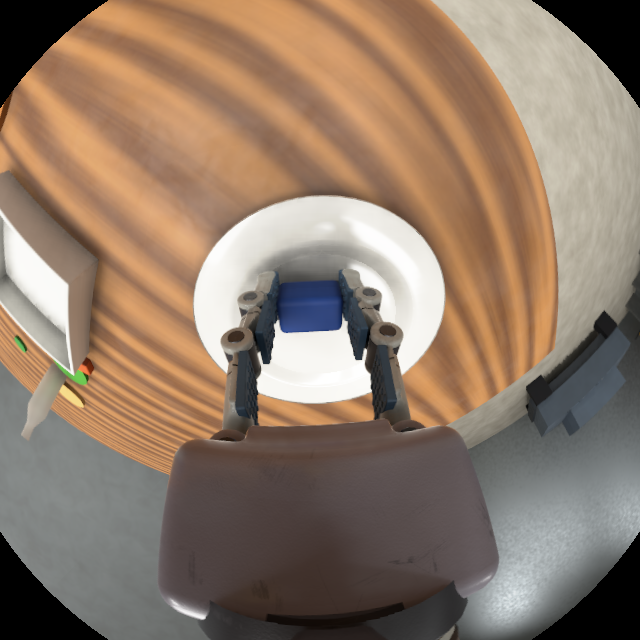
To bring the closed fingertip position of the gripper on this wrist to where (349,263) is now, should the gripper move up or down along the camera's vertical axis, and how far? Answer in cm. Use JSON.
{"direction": "up", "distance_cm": 2.7}

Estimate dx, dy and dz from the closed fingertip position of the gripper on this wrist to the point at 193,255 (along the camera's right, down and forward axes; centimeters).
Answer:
(-8.7, -3.5, 0.9)

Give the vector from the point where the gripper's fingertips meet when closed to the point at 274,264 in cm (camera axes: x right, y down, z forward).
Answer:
(-2.5, -2.5, 1.2)

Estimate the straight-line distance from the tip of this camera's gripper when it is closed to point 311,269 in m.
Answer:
0.030

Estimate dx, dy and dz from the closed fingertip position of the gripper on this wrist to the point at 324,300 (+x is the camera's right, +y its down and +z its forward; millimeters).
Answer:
(9, 1, -6)

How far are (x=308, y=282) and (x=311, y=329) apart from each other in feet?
0.099

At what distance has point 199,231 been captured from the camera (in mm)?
138

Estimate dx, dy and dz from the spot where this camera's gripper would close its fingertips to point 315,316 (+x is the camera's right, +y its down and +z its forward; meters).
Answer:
(0.003, 0.010, -0.001)

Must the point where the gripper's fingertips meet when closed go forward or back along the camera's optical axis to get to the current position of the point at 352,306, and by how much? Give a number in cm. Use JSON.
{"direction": "back", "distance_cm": 2.4}

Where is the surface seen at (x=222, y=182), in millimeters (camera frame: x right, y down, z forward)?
(-62, -87, 120)

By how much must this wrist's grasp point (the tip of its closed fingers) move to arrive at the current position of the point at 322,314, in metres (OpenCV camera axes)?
(0.008, 0.009, -0.002)

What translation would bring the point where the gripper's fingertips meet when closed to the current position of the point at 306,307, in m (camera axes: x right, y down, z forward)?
(-0.002, 0.005, -0.006)

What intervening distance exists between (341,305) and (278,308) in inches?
1.46

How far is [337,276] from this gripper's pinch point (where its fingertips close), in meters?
0.036

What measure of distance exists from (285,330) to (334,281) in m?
0.044

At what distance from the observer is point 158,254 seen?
14.4 centimetres

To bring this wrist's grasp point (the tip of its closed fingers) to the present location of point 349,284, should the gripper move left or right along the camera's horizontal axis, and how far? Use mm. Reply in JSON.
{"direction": "right", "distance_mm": 23}

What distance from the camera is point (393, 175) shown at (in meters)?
0.124

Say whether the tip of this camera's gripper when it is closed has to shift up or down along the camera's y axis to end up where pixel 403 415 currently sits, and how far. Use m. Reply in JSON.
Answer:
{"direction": "down", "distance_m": 0.046}

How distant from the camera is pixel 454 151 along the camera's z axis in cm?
11.0
